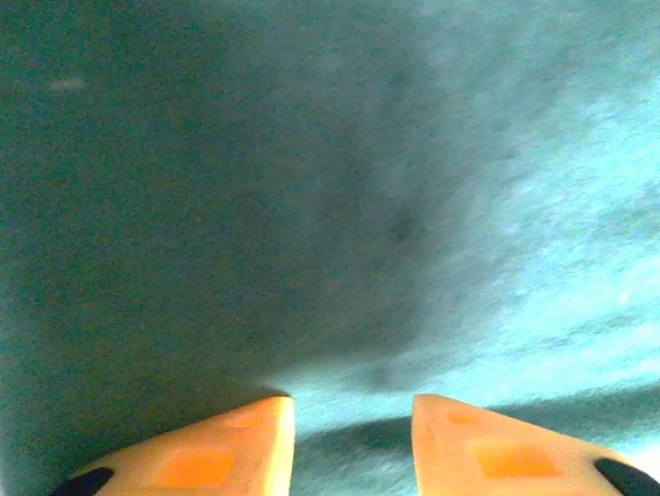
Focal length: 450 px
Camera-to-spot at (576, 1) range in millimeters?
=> 67
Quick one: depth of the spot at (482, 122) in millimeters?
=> 72
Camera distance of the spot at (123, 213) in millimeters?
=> 64
